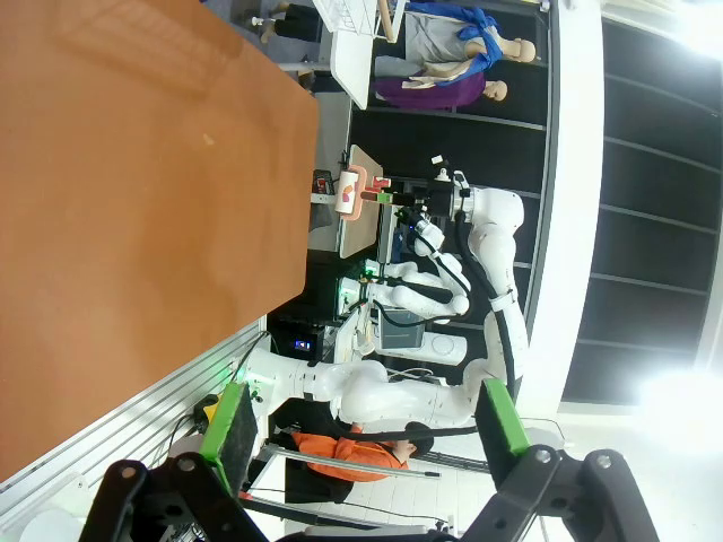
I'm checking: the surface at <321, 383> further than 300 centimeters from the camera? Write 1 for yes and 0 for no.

0

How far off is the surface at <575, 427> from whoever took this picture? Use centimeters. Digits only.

312

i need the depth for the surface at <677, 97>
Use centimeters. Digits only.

264

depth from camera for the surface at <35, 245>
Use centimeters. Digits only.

31

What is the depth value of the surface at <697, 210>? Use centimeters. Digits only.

280

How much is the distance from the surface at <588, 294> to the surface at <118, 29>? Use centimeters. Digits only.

357

